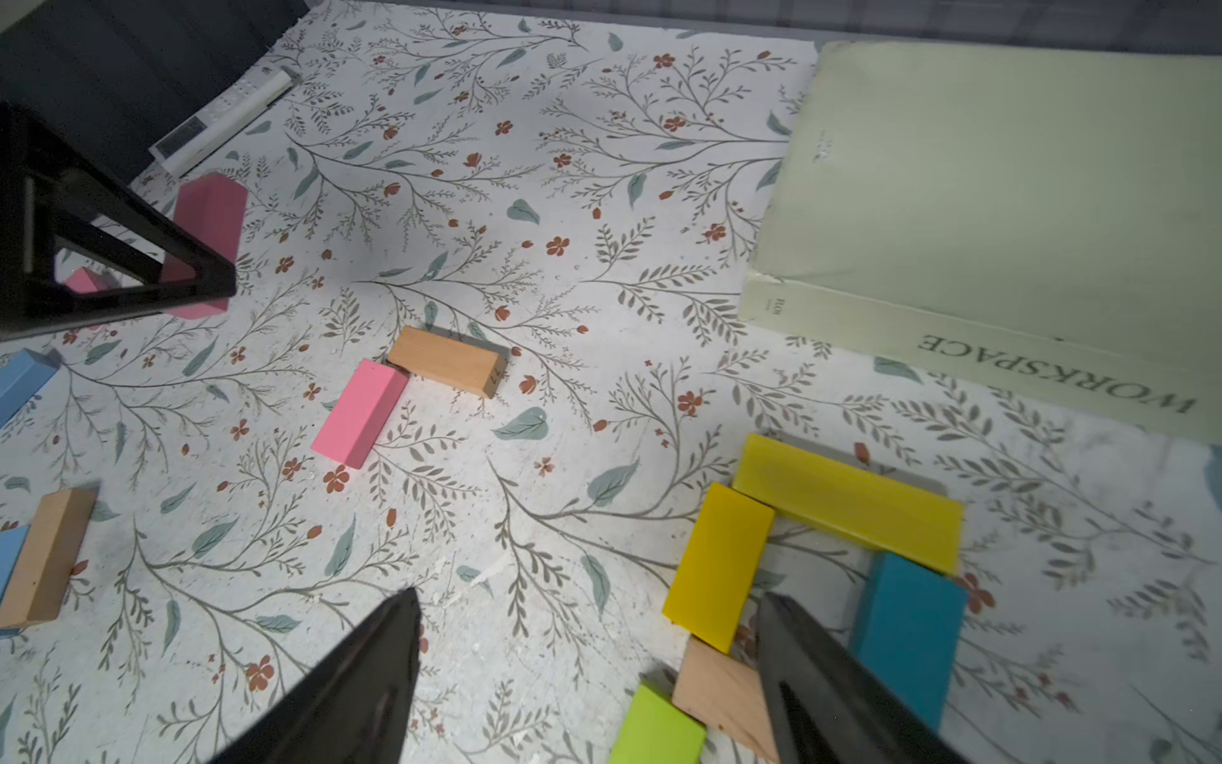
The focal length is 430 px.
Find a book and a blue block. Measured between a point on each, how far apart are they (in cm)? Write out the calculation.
Book: at (993, 198), depth ~ 20.6 cm
Blue block: at (909, 621), depth ~ 16.9 cm
Offset across the image ~ 18.4 cm
Depth offset = 20.6 - 16.9 = 3.7 cm
Distance = sqrt(offset across the image**2 + depth offset**2) = sqrt(18.4**2 + 3.7**2) = 18.8 cm
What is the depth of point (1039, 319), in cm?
18.1
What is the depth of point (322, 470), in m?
0.268
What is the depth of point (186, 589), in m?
0.253
